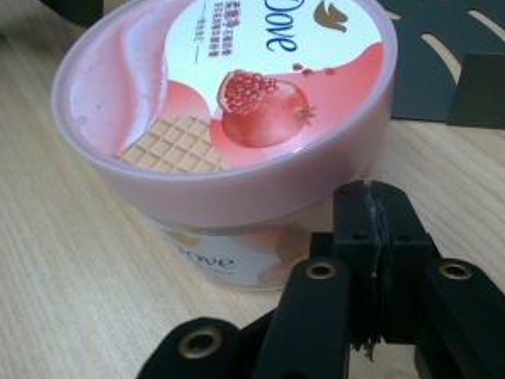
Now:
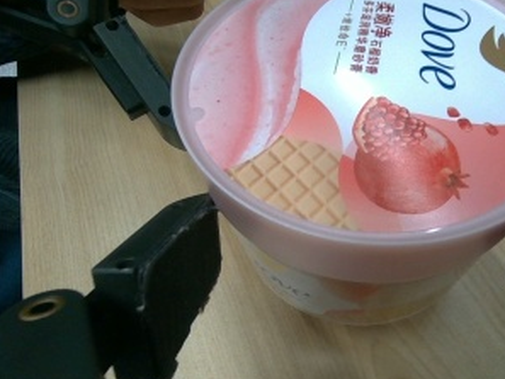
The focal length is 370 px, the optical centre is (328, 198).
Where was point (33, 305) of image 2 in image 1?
on the gripper
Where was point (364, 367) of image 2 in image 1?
hidden
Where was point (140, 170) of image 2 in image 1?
[21, 177]
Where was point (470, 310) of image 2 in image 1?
hidden
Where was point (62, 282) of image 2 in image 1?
out of view
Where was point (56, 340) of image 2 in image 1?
on the gripper
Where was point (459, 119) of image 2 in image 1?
moved
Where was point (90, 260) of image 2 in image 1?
out of view
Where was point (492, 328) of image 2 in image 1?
hidden
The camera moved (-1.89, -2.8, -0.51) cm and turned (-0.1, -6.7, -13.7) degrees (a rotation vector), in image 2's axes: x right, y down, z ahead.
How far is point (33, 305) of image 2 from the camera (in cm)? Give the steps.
Match in image 1: it moves with the camera, so can't triangulate
Depth by eye ≈ 5.9 cm
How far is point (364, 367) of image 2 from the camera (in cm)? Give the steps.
Match in image 1: hidden, so can't triangulate
Depth by eye ≈ 14.2 cm
